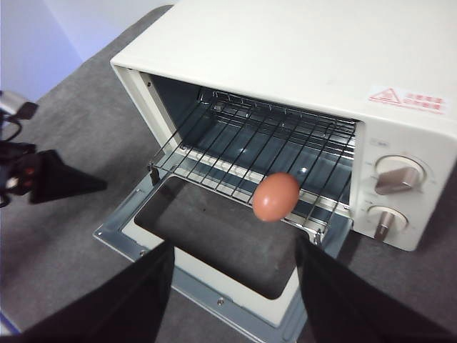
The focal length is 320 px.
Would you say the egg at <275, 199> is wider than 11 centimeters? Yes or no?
no
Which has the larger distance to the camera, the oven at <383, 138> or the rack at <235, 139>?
the rack
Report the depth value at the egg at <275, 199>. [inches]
roughly 13.5 inches
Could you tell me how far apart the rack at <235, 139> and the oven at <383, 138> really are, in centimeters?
roughly 28.9 centimeters
